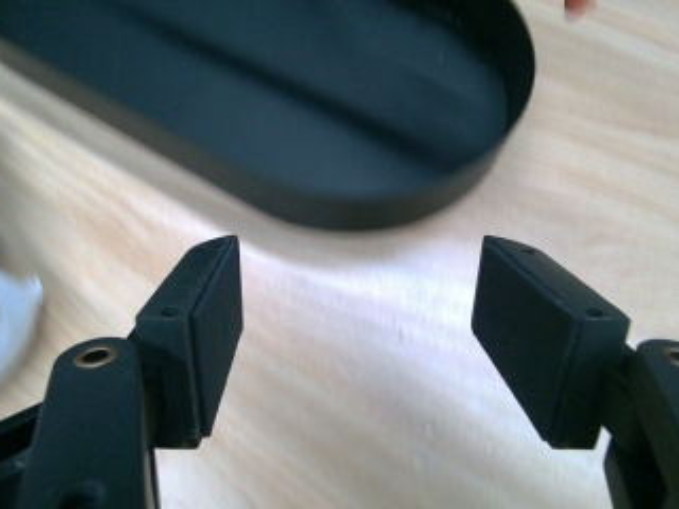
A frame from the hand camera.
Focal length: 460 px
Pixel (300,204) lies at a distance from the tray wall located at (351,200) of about 0.021 metres.
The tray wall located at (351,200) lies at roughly 0.163 metres from the camera.
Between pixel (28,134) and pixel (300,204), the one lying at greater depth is pixel (28,134).
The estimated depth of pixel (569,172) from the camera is 0.206 metres.
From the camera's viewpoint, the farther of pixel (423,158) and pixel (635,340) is pixel (423,158).
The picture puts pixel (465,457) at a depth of 0.155 metres.
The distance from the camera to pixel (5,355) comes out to 0.144 metres.
